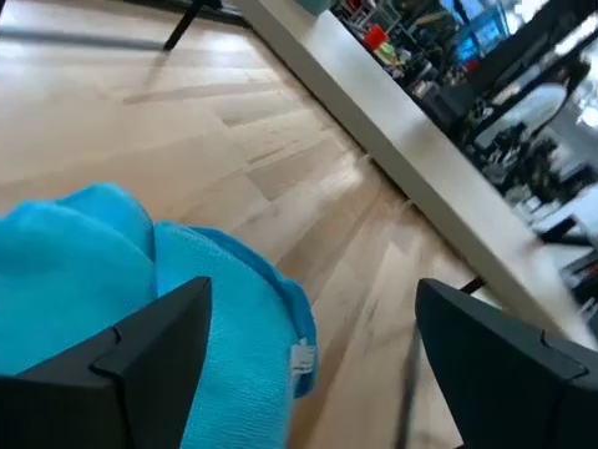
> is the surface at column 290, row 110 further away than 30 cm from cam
yes
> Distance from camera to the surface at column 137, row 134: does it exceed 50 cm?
no
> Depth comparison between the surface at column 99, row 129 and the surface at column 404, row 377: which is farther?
Comparing the surface at column 404, row 377 and the surface at column 99, row 129, the more distant object is the surface at column 404, row 377.
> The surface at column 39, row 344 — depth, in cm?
Along the camera's viewing axis, the surface at column 39, row 344 is 16.2 cm out.
